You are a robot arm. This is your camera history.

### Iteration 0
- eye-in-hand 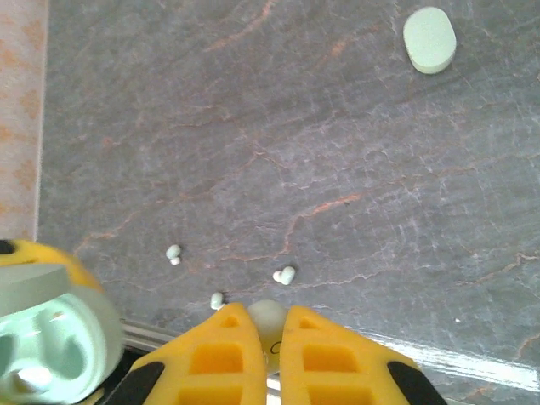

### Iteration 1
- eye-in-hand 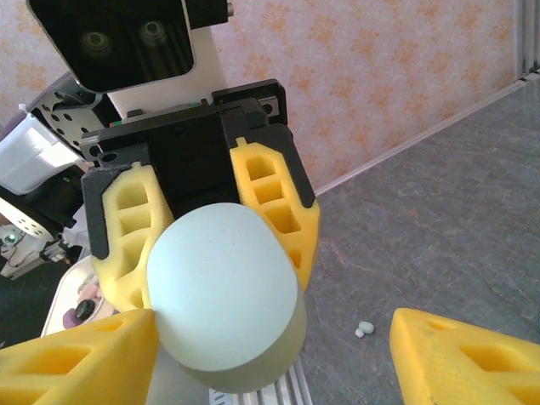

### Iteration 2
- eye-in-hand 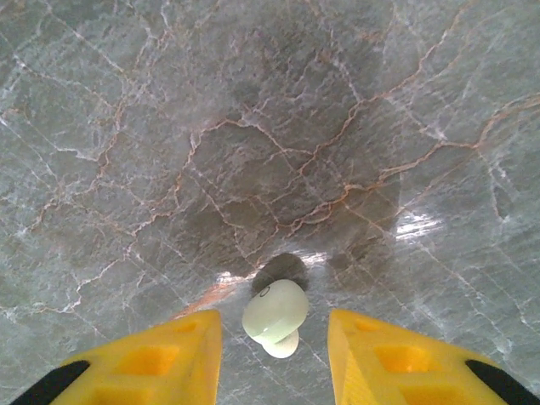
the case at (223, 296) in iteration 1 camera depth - 8.8cm.
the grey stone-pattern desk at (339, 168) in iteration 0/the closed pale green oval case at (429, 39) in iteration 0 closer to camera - The closed pale green oval case.
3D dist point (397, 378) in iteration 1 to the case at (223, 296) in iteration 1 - 42.0cm.
